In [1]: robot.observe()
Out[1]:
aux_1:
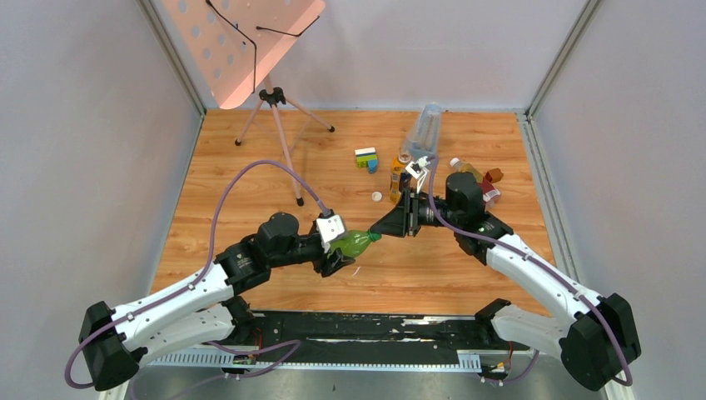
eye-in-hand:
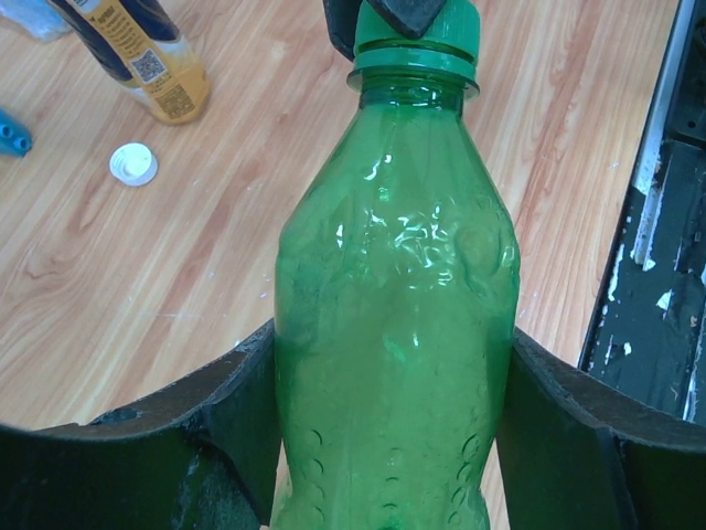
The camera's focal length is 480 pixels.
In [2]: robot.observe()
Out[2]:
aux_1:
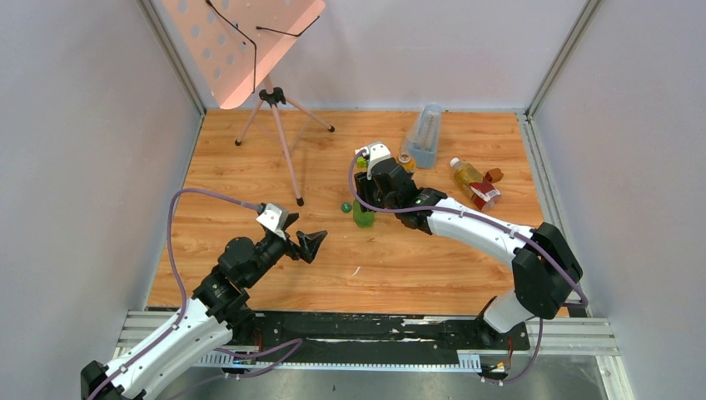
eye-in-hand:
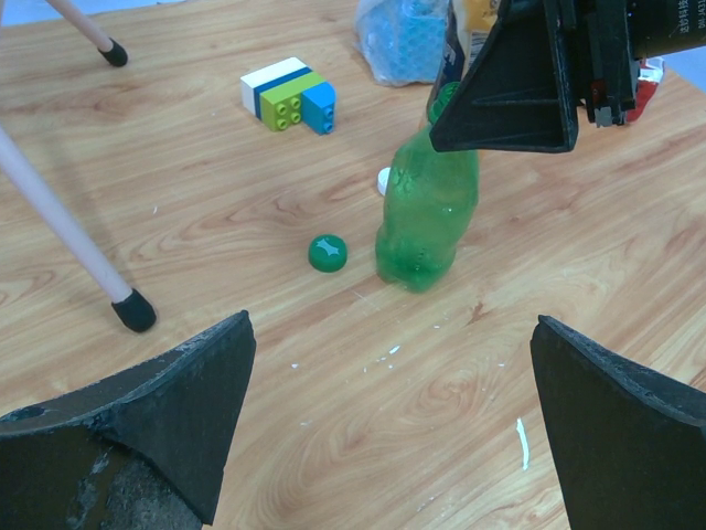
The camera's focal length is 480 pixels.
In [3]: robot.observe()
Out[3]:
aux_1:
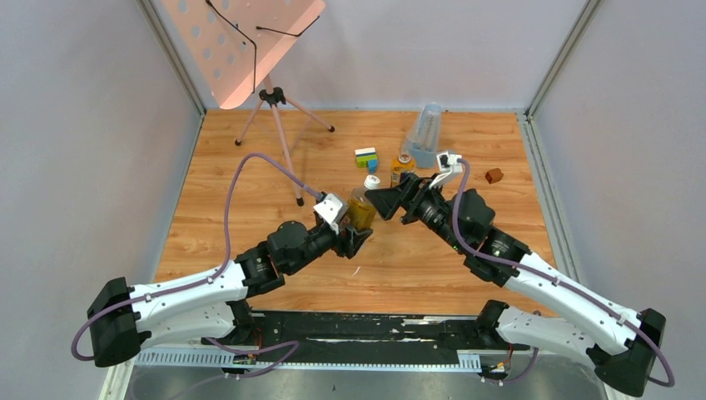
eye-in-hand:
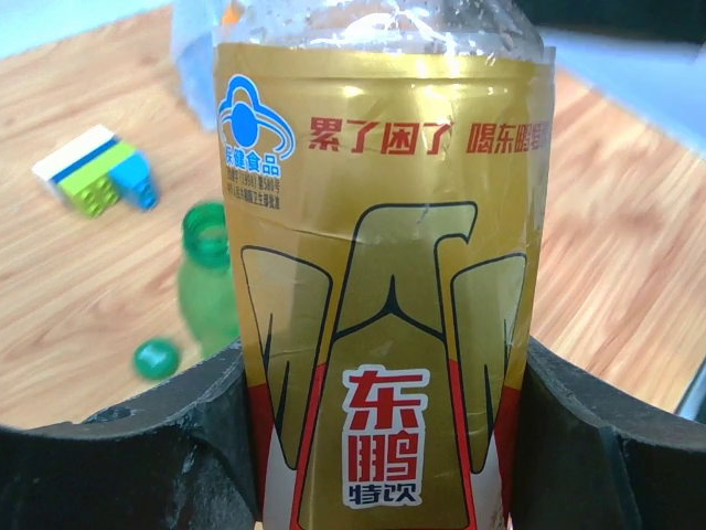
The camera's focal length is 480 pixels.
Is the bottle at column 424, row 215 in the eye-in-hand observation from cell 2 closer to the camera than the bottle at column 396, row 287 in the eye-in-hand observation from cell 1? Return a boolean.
false

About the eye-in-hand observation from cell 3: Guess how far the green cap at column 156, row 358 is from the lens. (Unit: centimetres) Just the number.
35.1

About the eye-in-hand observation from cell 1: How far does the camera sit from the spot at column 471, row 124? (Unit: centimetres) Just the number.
35.8

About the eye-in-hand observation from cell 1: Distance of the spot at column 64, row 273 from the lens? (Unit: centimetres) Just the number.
35.1

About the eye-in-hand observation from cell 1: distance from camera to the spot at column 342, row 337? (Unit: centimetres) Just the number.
9.9

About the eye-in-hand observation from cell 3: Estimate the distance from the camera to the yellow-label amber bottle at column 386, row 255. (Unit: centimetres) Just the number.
7.2

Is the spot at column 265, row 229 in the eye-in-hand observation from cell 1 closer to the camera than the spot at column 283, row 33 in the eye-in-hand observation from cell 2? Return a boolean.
true

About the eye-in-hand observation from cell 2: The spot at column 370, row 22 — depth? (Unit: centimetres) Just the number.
51.4

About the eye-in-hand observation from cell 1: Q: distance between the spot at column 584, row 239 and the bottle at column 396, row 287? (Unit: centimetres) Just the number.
27.3

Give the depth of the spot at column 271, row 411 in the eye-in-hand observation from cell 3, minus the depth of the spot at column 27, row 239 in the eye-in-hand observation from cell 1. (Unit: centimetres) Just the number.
-27.6

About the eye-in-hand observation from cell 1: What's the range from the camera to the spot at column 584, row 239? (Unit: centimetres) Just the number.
32.0

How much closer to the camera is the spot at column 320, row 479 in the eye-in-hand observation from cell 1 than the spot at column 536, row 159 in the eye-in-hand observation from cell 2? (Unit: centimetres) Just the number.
37.2

